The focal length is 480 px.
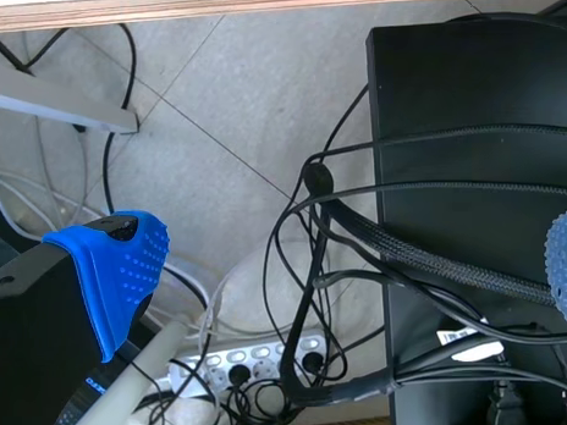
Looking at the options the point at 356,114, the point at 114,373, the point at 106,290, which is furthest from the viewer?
the point at 356,114

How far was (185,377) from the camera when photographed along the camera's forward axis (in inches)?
32.79

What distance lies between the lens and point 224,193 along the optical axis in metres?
0.851

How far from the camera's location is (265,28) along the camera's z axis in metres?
0.815

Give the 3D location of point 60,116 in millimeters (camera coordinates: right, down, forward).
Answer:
(-291, -126, 647)

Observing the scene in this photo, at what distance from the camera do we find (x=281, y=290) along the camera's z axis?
85.9cm

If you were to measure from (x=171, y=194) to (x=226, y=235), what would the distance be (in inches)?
4.68

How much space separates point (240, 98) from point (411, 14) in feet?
1.061

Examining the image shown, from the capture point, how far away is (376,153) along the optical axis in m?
0.335

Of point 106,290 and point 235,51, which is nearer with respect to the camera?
point 106,290

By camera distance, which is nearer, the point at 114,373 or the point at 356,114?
the point at 114,373

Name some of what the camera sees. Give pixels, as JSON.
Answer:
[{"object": "table edge among cables", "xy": [328, 276]}]

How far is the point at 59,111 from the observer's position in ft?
2.059

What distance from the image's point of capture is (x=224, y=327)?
34.15 inches

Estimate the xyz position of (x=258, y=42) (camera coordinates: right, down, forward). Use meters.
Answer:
(-0.042, -0.289, 0.818)

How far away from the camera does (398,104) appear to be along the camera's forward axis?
32.7 cm

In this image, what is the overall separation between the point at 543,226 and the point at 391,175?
115 mm

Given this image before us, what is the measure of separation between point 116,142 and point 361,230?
62.8 cm
